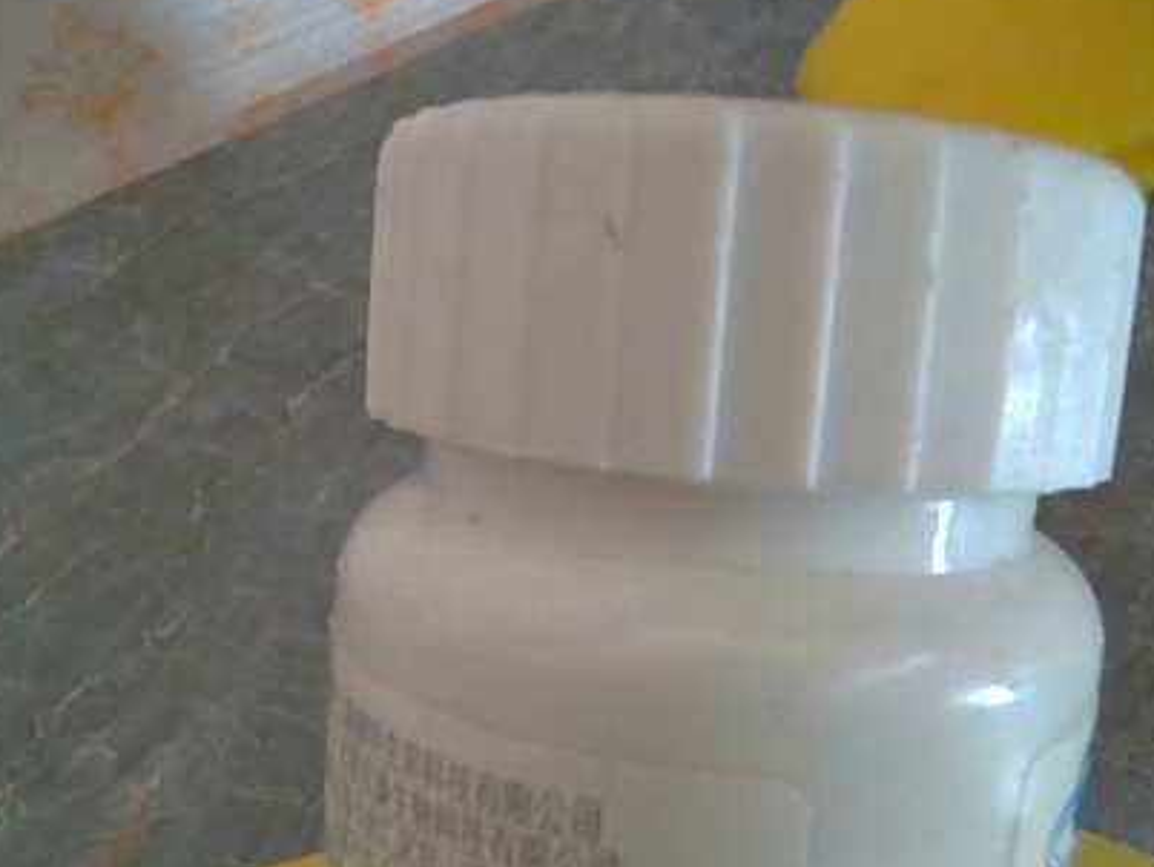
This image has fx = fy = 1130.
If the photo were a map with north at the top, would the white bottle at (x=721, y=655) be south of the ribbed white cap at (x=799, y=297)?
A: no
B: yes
B
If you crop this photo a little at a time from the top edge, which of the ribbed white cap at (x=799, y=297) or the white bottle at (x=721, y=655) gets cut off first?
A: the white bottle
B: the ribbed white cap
B
